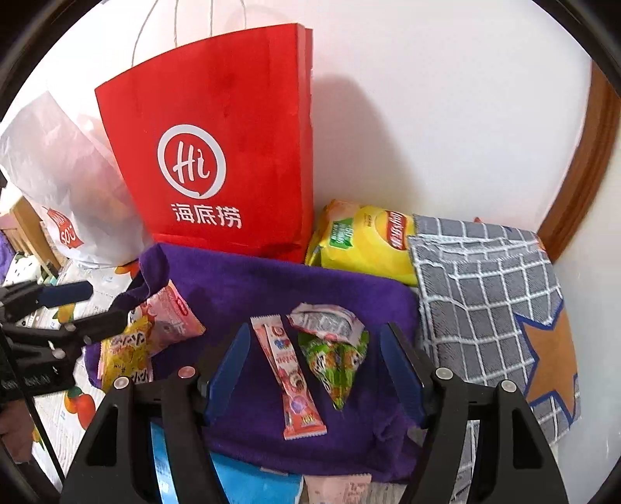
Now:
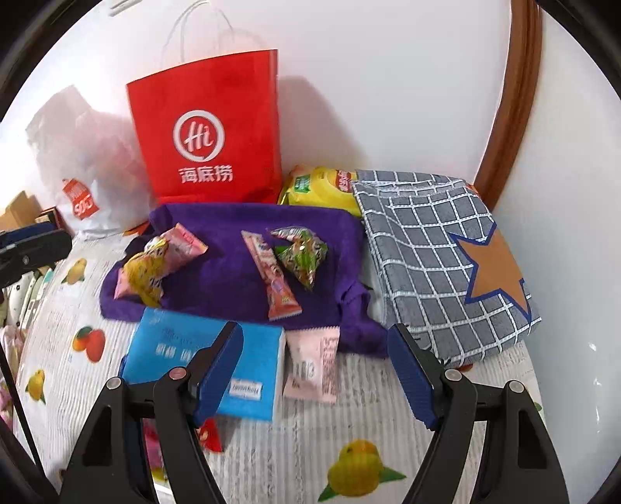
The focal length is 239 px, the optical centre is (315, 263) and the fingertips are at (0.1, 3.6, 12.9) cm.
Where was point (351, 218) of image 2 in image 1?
[405, 292]
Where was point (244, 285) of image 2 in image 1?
[254, 382]
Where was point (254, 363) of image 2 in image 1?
out of view
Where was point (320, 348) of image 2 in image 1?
[344, 492]
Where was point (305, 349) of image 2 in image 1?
[326, 493]
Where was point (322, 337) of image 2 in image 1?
[349, 482]
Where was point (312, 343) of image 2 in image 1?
[336, 487]
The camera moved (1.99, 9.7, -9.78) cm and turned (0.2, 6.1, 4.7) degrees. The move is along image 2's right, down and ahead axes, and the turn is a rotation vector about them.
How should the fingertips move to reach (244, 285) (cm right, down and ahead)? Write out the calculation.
Same point in image 1: (254, 382)
Lens distortion: too large to triangulate
Estimated depth ≈ 29.6 cm
Right of the camera ≈ -9.1 cm
Down from the camera ≈ 2.7 cm
From the fingertips = (right, down, depth) − fingertips = (-9.1, 2.7, 29.6) − (0.1, 3.6, 12.9) = (-9.2, -0.9, 16.7) cm
If I closed now, would that point be between the fingertips? no
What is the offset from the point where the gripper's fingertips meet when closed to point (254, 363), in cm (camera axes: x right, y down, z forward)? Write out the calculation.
Same point in image 1: out of view, so can't triangulate
Estimated depth ≈ 17.9 cm
Right of the camera ≈ -5.1 cm
Down from the camera ≈ 8.2 cm
From the fingertips = (right, down, depth) − fingertips = (-5.1, 8.2, 17.9) − (0.1, 3.6, 12.9) = (-5.2, 4.6, 5.0) cm
If I closed now, would that point be between the fingertips? no
